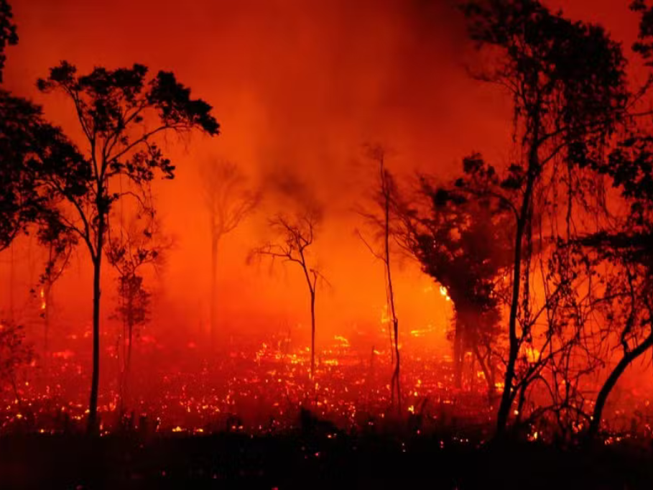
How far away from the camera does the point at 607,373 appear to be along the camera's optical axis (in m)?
32.5

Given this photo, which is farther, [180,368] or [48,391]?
[180,368]

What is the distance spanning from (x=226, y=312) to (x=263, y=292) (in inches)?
303

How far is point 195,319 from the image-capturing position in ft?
151

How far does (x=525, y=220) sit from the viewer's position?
1160 centimetres

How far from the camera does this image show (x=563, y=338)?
38.4 feet

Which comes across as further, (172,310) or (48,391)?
(172,310)

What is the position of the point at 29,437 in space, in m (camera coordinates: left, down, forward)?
(4.87, 3.16, 8.97)

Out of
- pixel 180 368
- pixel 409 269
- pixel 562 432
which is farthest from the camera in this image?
pixel 409 269

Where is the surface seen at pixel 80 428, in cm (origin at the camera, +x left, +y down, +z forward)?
(493, 367, 1097)

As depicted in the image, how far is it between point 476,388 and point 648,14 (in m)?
21.4

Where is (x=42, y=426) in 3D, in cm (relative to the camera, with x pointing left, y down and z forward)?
(577, 368, 1111)

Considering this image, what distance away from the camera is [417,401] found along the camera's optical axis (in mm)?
21941

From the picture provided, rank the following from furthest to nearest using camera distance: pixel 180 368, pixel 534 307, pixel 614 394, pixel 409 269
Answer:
pixel 409 269 → pixel 180 368 → pixel 614 394 → pixel 534 307

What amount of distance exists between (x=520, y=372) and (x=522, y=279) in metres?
2.11

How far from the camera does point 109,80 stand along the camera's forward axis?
1387 centimetres

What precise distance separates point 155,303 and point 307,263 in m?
17.7

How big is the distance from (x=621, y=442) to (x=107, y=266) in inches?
1544

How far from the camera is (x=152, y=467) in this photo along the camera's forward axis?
7.87m

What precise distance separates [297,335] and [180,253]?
66.6 ft

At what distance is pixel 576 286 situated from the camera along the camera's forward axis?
11062mm

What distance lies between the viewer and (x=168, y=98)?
45.0 feet

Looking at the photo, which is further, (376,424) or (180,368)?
(180,368)
